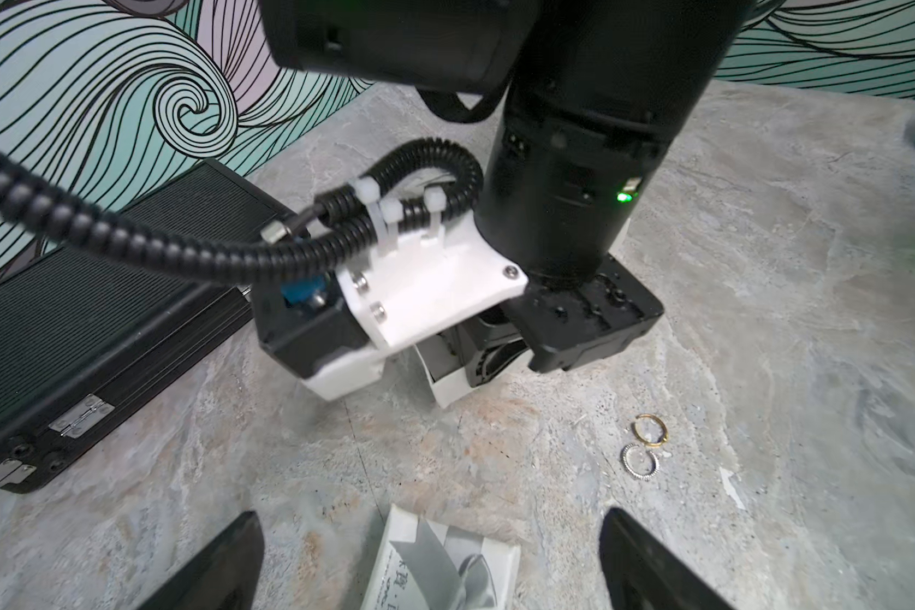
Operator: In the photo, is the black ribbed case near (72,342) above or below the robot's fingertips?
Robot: above
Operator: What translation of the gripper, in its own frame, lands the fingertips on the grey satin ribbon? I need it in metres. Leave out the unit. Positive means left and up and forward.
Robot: (-0.010, -0.105, 0.048)
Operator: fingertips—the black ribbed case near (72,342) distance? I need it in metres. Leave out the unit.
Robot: 0.356
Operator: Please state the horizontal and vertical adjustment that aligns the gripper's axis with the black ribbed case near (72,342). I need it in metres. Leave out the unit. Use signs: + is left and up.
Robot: (0.291, -0.067)
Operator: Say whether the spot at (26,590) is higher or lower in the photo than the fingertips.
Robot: lower
